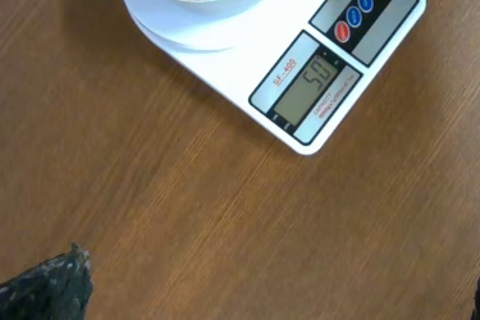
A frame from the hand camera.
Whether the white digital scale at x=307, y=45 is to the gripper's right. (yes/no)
Yes.
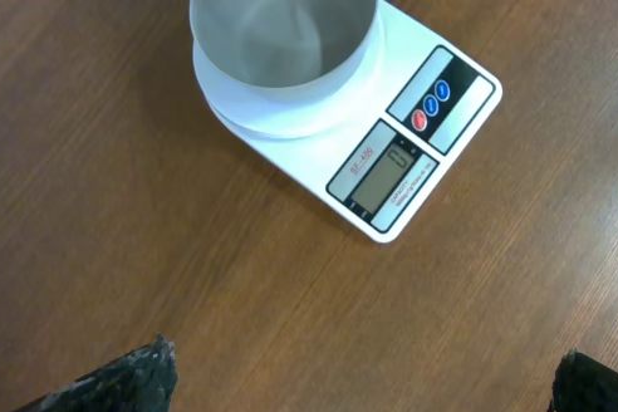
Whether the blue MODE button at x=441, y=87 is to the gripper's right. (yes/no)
Yes.
